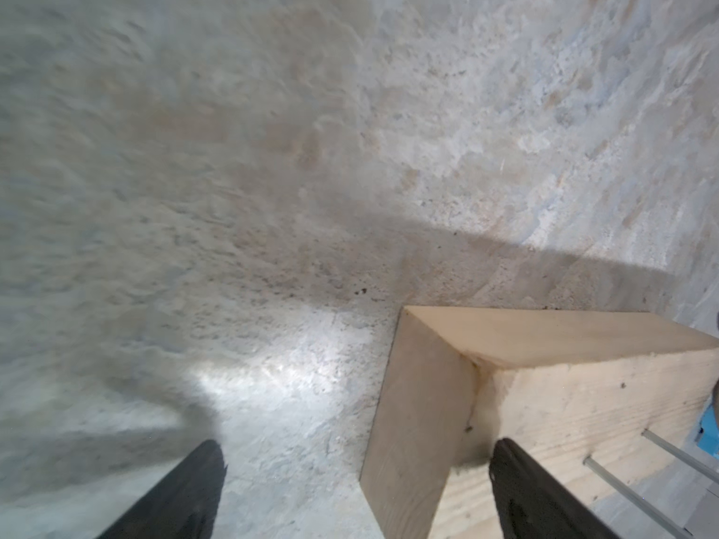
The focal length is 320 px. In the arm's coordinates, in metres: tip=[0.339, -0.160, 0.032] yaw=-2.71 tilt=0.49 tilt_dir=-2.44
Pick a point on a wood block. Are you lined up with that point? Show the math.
Wood block: at (561, 381)
Where the gripper would land: (332, 403)
Gap right in the image ≈ 0.061 m
Gap up in the image ≈ 0.015 m
Image right, in the arm's axes = (cos(yaw), sin(yaw)) = (cos(-2.71), sin(-2.71)) = (-0.908, -0.418)
Image up, in the arm's axes = (-sin(yaw), cos(yaw)) = (0.418, -0.908)
Move = gap right × image right + gap up × image up = 0.061 × (-0.908, -0.418) + 0.015 × (0.418, -0.908) = (-0.049, -0.039) m
Goal = tip + move = (0.339, -0.160) + (-0.049, -0.039) = (0.290, -0.199) m
Length of the move = √((-0.049)² + (-0.039)²) = 0.063 m
Lined up (within 0.02 m)? 0.063 ≥ 0.02, so no
